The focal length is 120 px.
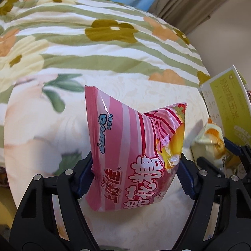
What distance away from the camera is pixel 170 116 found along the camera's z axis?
3.70 inches

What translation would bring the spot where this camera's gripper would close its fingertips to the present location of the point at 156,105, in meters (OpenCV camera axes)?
(0.044, -0.062, 0.074)

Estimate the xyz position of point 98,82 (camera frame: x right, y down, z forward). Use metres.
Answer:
(-0.044, -0.066, 0.176)

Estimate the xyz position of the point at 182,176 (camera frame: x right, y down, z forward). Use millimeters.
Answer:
(46, 43, 84)

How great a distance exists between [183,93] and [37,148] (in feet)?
1.00

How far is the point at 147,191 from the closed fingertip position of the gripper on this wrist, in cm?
5.4

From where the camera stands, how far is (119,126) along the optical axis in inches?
2.81

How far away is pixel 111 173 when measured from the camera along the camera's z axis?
3.05 inches

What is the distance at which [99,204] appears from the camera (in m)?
0.10

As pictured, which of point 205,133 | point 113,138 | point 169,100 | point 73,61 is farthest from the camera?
point 73,61

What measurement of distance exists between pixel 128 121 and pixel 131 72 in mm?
428

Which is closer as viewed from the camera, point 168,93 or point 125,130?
point 125,130

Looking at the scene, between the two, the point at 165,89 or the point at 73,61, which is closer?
the point at 165,89

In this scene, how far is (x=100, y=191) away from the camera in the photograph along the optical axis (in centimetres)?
9.2

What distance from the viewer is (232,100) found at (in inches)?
7.83

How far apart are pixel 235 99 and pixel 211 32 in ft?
3.80

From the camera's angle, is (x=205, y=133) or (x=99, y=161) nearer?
(x=99, y=161)

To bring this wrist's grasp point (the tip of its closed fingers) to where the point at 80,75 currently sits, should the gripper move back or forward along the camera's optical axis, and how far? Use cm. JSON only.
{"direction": "forward", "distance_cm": 3.8}

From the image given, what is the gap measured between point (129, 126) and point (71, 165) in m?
0.10

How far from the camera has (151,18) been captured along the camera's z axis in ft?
2.23

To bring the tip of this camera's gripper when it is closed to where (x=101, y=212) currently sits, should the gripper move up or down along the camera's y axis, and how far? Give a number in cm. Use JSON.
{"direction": "down", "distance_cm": 8.8}

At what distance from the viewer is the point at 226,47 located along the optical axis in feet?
1.95

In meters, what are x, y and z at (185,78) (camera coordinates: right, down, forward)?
(0.365, -0.287, 0.630)

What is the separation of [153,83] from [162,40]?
0.67 metres

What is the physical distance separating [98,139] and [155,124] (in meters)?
0.04

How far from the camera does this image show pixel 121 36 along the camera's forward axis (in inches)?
18.52

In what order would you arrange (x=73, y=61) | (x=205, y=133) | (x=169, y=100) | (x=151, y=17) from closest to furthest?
(x=205, y=133), (x=169, y=100), (x=73, y=61), (x=151, y=17)
